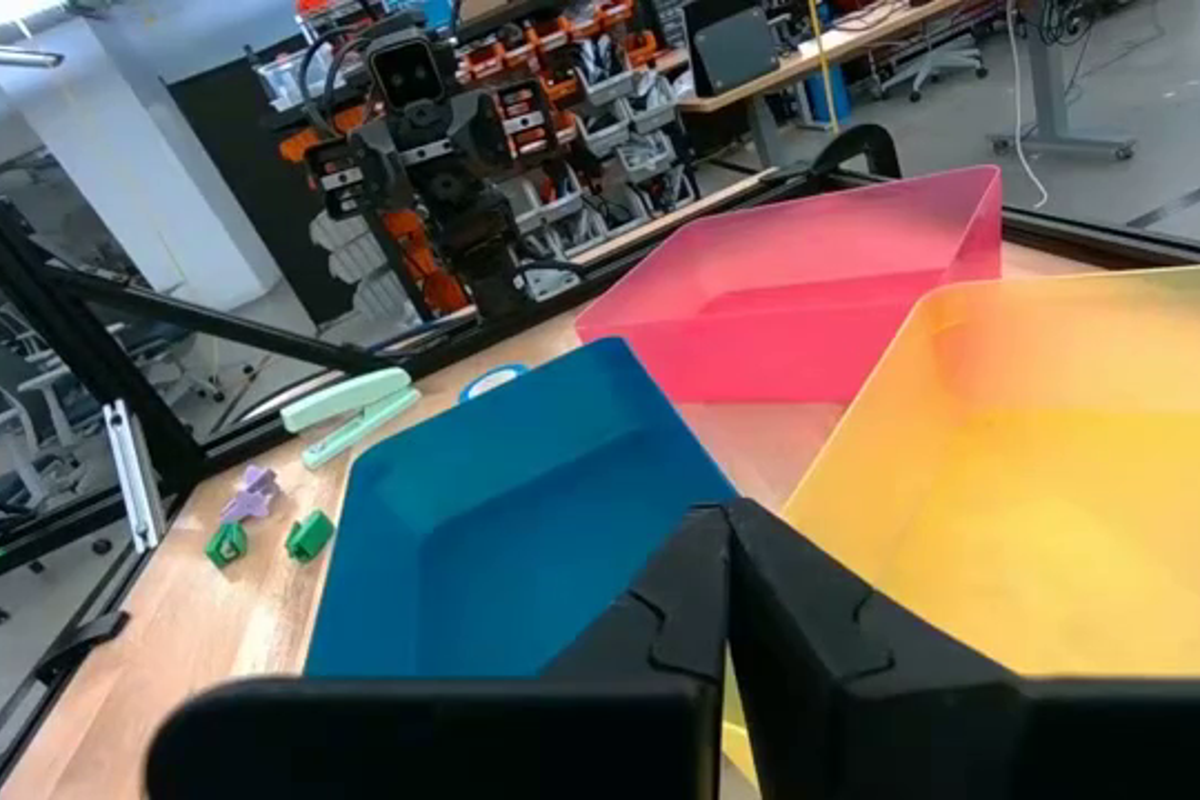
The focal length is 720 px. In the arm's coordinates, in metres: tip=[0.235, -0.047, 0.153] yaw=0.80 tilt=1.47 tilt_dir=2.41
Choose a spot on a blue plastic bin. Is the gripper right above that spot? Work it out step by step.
Blue plastic bin: at (516, 503)
Where the gripper would land: below the image
Error right in the image ≈ -0.165 m
Error up in the image ≈ 0.299 m
Image right, in the arm's axes = (cos(yaw), sin(yaw)) = (cos(0.80), sin(0.80)) = (0.697, 0.717)
Image up, in the arm's axes = (-sin(yaw), cos(yaw)) = (-0.717, 0.697)
Move = error right · image right + error up · image up = -0.165 · (0.697, 0.717) + 0.299 · (-0.717, 0.697) = (-0.329, 0.090) m
Target = tip + move = (0.235, -0.047) + (-0.329, 0.090) = (-0.094, 0.043) m
Distance to move = √((-0.329)² + 0.090²) = 0.341 m
Lined up (within 0.02 m)? 0.341 ≥ 0.02, so no
